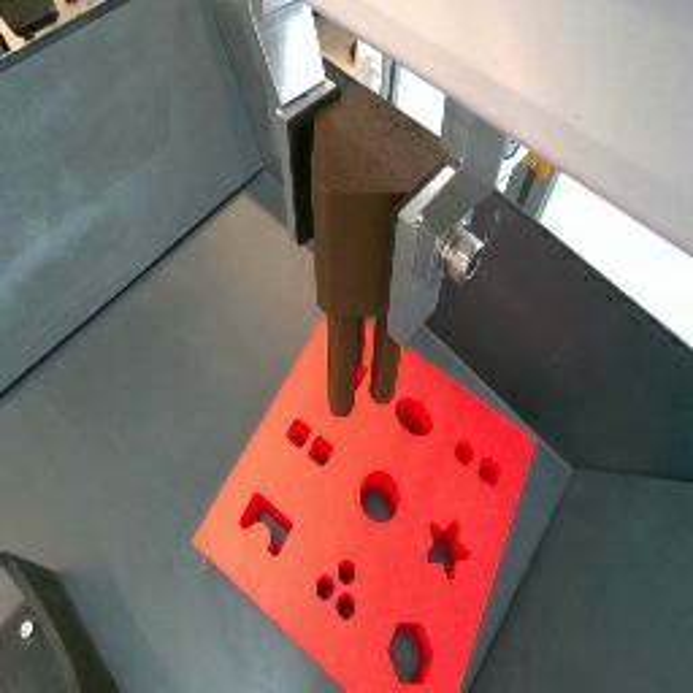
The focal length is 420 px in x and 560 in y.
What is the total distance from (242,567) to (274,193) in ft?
1.241

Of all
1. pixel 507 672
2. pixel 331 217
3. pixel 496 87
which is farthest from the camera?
pixel 507 672

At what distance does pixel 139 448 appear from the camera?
44.1 centimetres

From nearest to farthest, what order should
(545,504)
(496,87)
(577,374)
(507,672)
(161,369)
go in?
(496,87)
(507,672)
(577,374)
(545,504)
(161,369)

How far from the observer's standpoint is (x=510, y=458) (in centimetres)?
39.7

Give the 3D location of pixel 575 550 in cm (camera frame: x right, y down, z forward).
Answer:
(21.9, 14.2, 38.8)

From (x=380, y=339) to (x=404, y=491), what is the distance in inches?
9.45

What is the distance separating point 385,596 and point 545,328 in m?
0.242

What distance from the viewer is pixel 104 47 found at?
48.8 cm

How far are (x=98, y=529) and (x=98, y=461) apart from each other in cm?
5.3

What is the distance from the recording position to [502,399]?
0.482 meters

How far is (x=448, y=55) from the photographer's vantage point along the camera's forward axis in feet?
0.250

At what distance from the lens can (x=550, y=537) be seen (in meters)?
0.410

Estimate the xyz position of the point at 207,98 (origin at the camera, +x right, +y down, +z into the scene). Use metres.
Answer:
(-0.173, -0.245, 0.553)

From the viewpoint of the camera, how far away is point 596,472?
42.7 cm

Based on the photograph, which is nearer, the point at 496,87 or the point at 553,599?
the point at 496,87

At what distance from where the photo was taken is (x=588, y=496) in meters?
0.415

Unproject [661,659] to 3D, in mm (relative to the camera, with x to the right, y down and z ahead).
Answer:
(232, 168, 301)

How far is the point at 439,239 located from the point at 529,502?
39.2cm

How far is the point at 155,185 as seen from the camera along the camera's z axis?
1.723 feet

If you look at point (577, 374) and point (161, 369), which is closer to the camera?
point (577, 374)

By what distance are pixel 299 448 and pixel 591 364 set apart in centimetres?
28.5

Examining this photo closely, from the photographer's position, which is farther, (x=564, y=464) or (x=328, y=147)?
(x=564, y=464)
